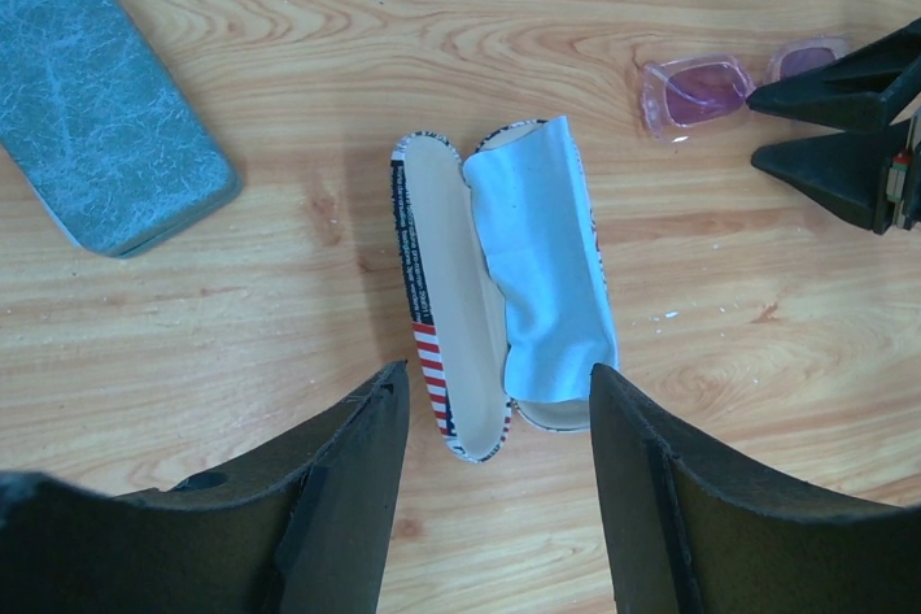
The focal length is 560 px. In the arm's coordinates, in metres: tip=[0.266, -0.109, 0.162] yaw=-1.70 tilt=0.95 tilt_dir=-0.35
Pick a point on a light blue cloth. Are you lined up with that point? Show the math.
Light blue cloth: at (526, 178)
Going straight down, the gripper lands at: (429, 353)
Error right in the image ≈ 0.050 m
Error up in the image ≈ 0.087 m
Image right, in the arm's axes = (cos(yaw), sin(yaw)) = (cos(-1.70), sin(-1.70)) = (-0.129, -0.992)
Image up, in the arm's axes = (-sin(yaw), cos(yaw)) = (0.992, -0.129)
Move = error right * image right + error up * image up = 0.050 * (-0.129, -0.992) + 0.087 * (0.992, -0.129) = (0.080, -0.061) m
Target = tip + move = (0.266, -0.109) + (0.080, -0.061) = (0.346, -0.170) m
Distance to move = sqrt(0.080^2 + (-0.061)^2) = 0.101 m
Lined up (within 0.02 m)? 0.101 >= 0.02, so no
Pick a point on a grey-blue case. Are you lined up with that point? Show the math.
Grey-blue case: at (51, 62)
Going straight down, the gripper lands at: (429, 353)
Error right in the image ≈ -0.150 m
Error up in the image ≈ 0.114 m
Image right, in the arm's axes = (cos(yaw), sin(yaw)) = (cos(-1.70), sin(-1.70)) = (-0.129, -0.992)
Image up, in the arm's axes = (-sin(yaw), cos(yaw)) = (0.992, -0.129)
Move = error right * image right + error up * image up = -0.150 * (-0.129, -0.992) + 0.114 * (0.992, -0.129) = (0.132, 0.134) m
Target = tip + move = (0.266, -0.109) + (0.132, 0.134) = (0.398, 0.025) m
Distance to move = sqrt(0.132^2 + 0.134^2) = 0.188 m
Lined up (within 0.02 m)? 0.188 >= 0.02, so no
